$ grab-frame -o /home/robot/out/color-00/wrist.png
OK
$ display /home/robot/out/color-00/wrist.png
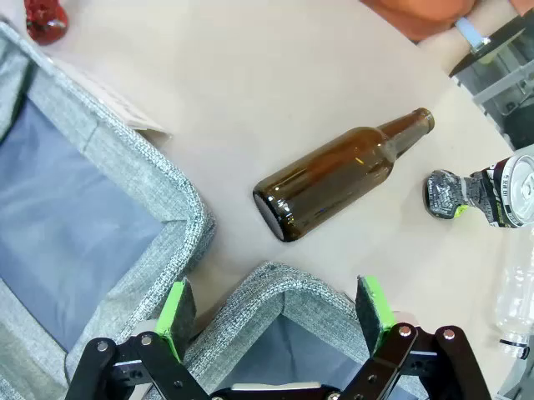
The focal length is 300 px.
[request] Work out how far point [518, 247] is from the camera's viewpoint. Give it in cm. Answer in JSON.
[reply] {"value_cm": 30.6}
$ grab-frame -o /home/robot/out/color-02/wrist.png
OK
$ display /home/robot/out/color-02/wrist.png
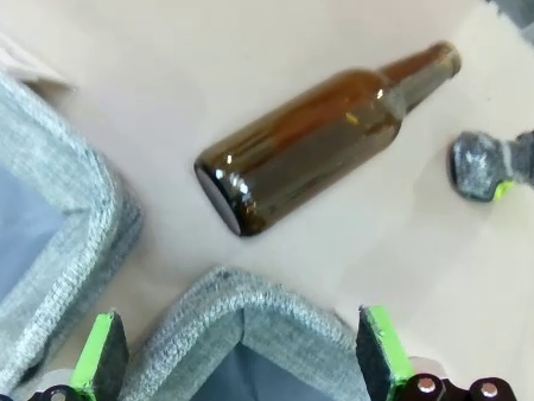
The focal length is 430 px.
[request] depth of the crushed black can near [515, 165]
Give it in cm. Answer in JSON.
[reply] {"value_cm": 23.6}
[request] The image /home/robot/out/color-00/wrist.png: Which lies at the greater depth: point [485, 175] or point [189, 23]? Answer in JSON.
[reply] {"value": "point [189, 23]"}
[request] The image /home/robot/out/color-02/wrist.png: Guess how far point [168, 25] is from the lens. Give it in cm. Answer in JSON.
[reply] {"value_cm": 26.2}
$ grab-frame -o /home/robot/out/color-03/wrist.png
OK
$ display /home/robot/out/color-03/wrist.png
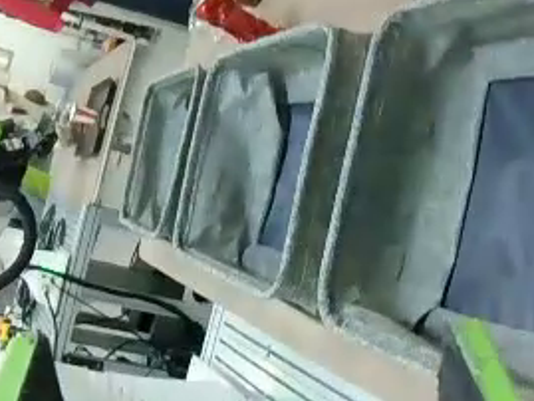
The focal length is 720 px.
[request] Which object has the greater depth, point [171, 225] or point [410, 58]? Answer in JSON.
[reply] {"value": "point [171, 225]"}
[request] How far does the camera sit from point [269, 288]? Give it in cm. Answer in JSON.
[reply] {"value_cm": 53.1}
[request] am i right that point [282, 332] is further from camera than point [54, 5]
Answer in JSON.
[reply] {"value": false}
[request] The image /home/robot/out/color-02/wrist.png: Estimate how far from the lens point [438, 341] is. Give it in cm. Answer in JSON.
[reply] {"value_cm": 27.7}
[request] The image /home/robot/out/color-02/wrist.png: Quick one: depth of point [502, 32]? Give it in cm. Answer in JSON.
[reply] {"value_cm": 33.1}
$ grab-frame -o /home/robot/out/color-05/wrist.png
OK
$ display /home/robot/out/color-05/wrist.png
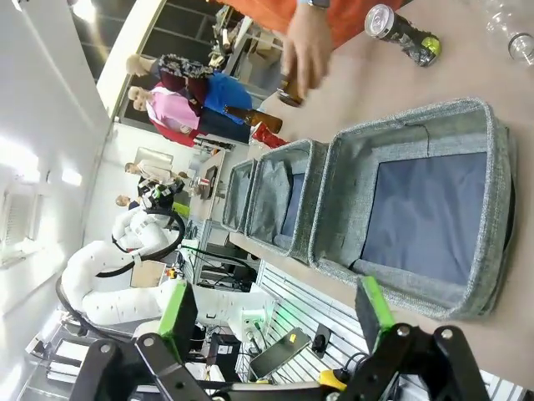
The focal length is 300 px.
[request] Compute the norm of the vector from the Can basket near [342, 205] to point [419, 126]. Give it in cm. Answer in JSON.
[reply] {"value_cm": 19.1}
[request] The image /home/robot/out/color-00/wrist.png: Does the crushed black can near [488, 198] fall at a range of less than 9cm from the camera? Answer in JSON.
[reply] {"value": false}
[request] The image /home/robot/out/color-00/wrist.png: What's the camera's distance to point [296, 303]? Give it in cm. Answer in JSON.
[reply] {"value_cm": 23.7}
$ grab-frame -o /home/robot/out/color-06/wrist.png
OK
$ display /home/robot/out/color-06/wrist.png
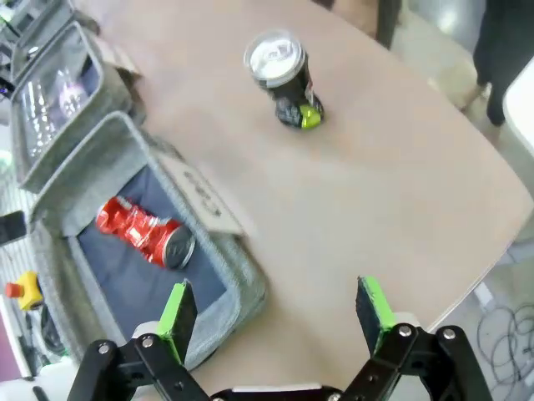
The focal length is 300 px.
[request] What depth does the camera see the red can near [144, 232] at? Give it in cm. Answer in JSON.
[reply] {"value_cm": 32.2}
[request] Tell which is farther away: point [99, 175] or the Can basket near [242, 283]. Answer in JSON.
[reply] {"value": "point [99, 175]"}
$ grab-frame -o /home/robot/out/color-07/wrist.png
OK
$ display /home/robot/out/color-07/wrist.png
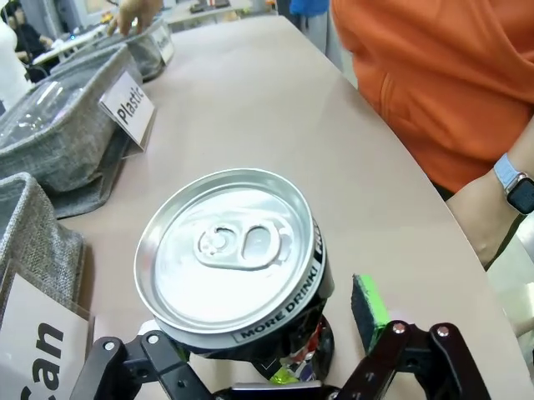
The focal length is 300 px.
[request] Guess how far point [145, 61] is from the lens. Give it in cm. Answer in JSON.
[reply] {"value_cm": 49.5}
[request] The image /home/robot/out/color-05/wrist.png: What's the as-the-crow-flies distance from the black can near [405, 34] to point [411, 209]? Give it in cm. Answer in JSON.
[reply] {"value_cm": 25.5}
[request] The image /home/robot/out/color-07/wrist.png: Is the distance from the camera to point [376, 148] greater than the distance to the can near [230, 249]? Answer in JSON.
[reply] {"value": true}
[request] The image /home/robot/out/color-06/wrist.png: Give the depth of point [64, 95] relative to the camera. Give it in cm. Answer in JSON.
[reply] {"value_cm": 43.8}
